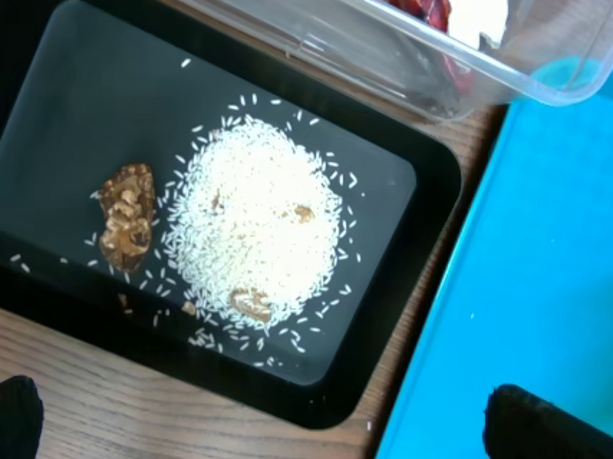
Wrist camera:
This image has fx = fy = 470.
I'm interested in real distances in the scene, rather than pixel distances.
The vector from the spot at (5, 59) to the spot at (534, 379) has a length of 39.8 centimetres.
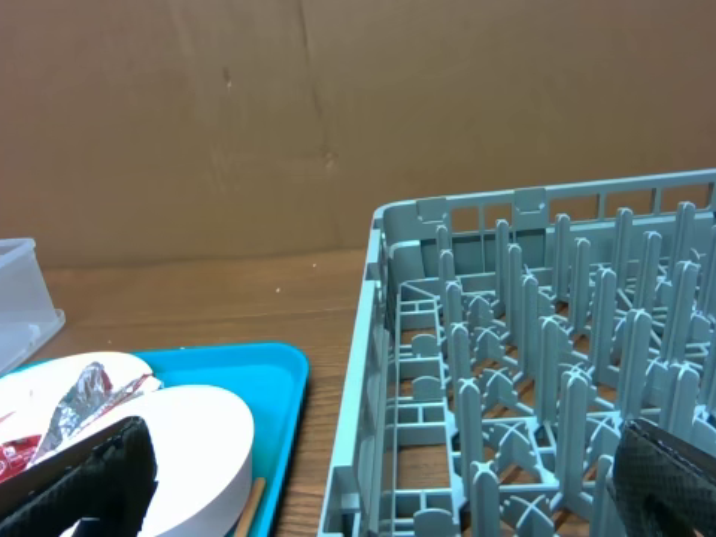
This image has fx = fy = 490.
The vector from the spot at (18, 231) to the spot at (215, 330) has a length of 41.2 centimetres.
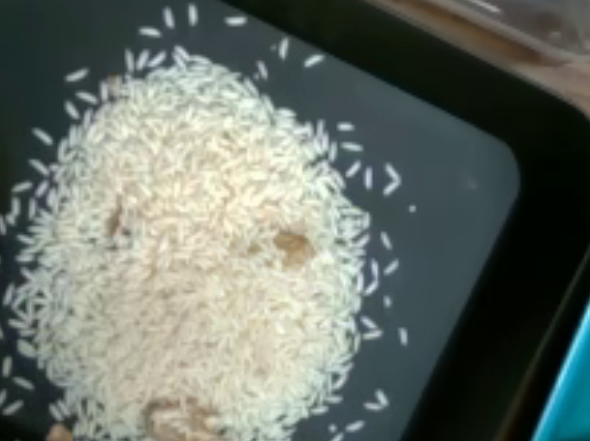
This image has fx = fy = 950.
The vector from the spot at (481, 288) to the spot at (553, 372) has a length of 3.8 centimetres.
